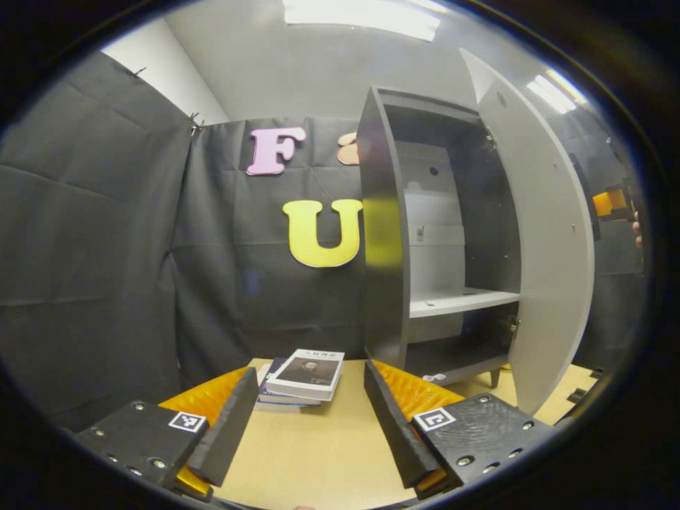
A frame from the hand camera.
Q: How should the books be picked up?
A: Grip them firmly by their edges and keep them level so the stack doesn't slide apart.
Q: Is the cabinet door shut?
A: No, it's open.
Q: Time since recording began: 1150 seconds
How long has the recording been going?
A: It has been going for 1150 seconds.
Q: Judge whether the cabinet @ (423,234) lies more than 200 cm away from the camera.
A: No.
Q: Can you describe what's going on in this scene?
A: A gripper with two dark jaws and orange parts is reaching over a light wooden surface where a few books are stacked. Beside them stands a dark cabinet with its pale door open, and colourful decorations, including letter shapes, hang on a black cloth backdrop.
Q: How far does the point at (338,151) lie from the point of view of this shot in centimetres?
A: Around 105.3 cm.
